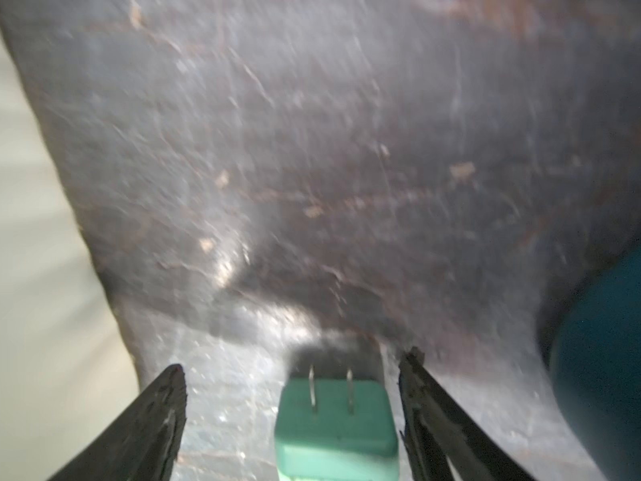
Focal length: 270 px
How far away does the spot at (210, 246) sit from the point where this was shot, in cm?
That's 10 cm.
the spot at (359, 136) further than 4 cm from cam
Yes.
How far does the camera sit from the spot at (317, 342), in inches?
Roughly 4 in.
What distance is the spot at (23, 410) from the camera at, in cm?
Roughly 7 cm.
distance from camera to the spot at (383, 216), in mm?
Around 94 mm.
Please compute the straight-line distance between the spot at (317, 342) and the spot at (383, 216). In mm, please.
Looks like 53 mm.
